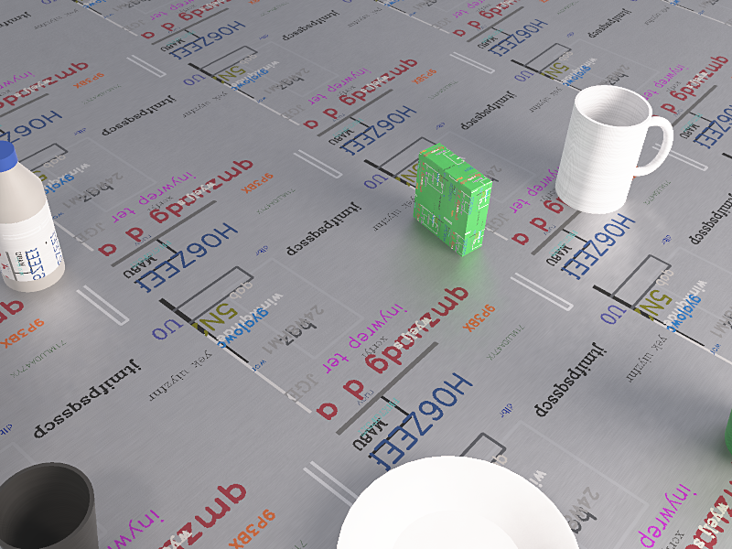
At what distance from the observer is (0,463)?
0.730m

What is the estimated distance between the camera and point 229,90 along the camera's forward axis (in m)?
1.132

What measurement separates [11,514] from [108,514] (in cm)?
8.6

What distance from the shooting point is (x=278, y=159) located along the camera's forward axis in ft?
3.389

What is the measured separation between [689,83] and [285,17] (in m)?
0.560

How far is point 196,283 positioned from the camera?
2.906 ft

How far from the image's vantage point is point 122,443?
0.749 metres

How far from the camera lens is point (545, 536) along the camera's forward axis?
2.249 ft

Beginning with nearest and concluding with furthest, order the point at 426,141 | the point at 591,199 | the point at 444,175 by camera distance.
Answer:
the point at 444,175
the point at 591,199
the point at 426,141

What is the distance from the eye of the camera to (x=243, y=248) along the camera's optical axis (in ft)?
3.031

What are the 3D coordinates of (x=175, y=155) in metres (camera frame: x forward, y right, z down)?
(1.032, -0.220, -0.138)

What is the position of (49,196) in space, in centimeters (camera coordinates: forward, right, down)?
(97.2, -34.4, -8.5)

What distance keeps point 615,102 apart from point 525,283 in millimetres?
234

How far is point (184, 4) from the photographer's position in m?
1.286

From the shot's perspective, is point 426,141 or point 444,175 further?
point 426,141

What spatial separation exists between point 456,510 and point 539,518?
0.065m
